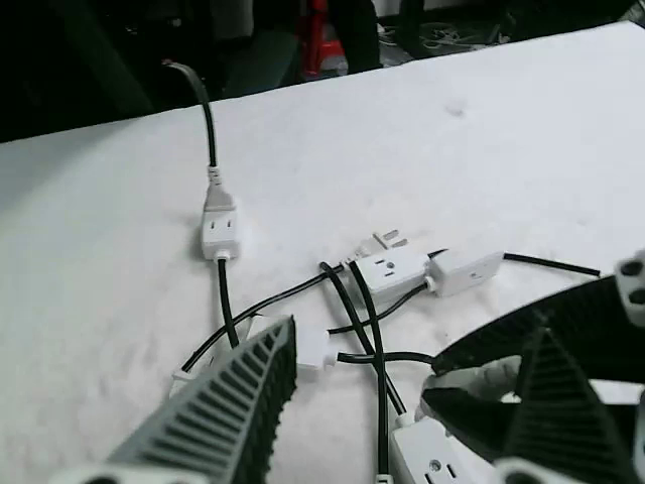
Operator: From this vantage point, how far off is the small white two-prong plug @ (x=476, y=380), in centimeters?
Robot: Approximately 14.8 centimeters.
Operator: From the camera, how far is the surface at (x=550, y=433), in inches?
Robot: Approximately 3.3 inches.
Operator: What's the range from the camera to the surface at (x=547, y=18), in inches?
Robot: Approximately 52.7 inches.
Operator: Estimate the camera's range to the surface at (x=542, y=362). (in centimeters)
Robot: Approximately 9.9 centimeters.
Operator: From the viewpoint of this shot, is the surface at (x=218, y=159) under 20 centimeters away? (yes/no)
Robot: No.
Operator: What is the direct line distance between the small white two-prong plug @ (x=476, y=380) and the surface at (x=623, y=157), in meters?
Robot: Approximately 0.382 meters.
